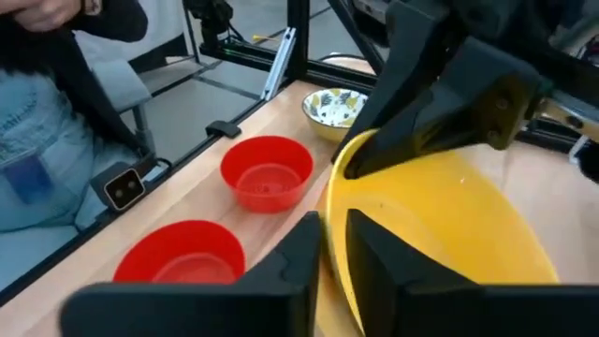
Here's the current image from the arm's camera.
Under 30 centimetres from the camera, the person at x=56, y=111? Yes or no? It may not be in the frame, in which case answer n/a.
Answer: No.
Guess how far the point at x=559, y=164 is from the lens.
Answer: 48 centimetres.
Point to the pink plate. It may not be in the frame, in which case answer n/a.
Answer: n/a
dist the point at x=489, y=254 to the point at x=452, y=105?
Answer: 10 centimetres.
